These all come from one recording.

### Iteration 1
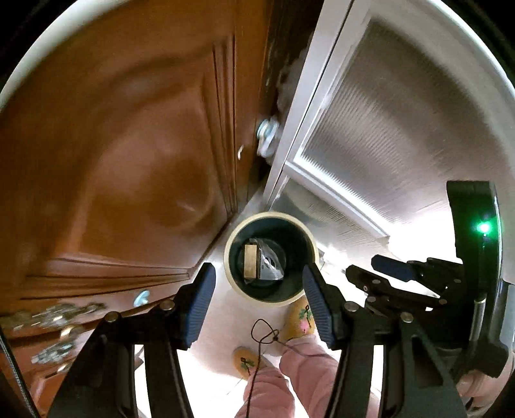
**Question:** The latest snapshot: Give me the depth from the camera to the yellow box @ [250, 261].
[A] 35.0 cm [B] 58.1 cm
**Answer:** B

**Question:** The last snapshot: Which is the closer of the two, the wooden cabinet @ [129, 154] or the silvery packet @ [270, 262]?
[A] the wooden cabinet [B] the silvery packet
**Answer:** A


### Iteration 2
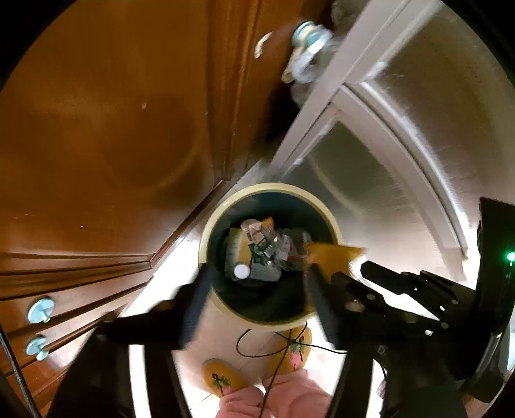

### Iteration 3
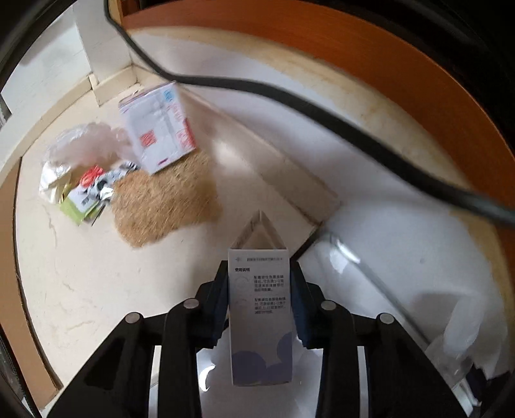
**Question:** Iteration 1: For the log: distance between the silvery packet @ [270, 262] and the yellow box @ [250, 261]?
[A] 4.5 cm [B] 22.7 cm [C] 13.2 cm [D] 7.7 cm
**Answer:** D

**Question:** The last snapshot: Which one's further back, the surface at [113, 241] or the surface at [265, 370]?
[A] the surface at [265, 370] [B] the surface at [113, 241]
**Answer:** B

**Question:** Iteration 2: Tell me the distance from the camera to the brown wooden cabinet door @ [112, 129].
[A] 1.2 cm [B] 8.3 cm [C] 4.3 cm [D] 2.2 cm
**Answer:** B

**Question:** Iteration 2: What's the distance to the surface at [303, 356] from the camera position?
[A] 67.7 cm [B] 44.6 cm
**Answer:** B

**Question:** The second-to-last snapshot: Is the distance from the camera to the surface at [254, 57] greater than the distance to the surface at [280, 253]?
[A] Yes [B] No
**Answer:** B

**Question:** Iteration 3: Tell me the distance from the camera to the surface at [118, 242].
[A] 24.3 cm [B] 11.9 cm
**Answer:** B

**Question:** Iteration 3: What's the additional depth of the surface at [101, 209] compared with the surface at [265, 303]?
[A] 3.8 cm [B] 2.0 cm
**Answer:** A

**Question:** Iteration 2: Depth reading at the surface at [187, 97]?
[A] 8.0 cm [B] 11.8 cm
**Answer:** B

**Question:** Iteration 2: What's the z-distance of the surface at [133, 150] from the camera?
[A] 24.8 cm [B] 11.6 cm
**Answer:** B

